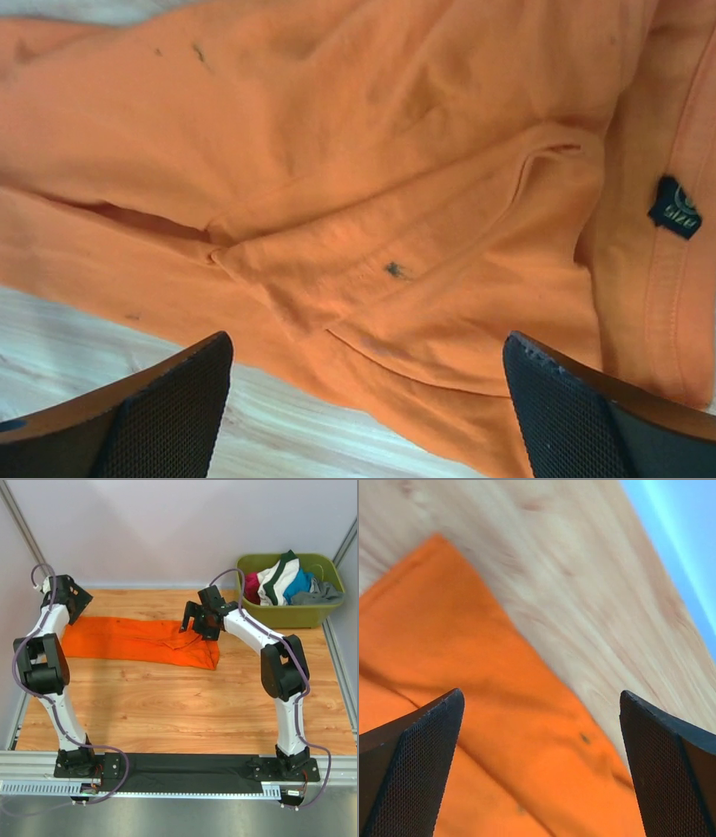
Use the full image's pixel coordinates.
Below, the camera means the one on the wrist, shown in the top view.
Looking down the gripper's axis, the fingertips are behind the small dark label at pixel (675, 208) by 1.5 in.
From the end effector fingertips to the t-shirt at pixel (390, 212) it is 2.7 in.
